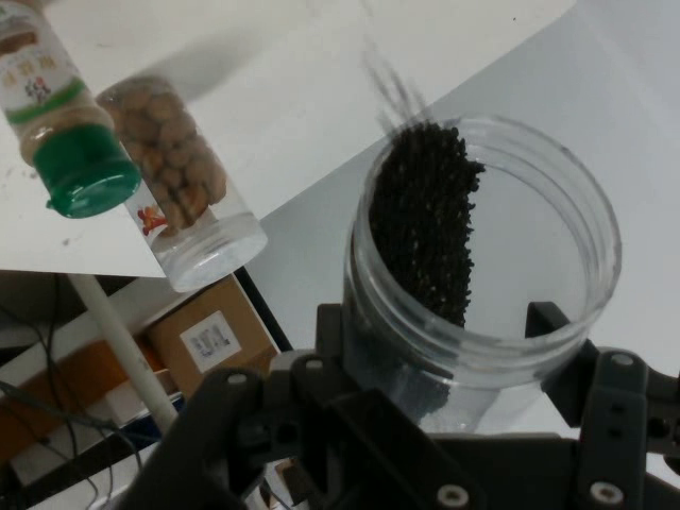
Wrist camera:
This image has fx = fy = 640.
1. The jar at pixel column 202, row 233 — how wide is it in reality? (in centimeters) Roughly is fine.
6
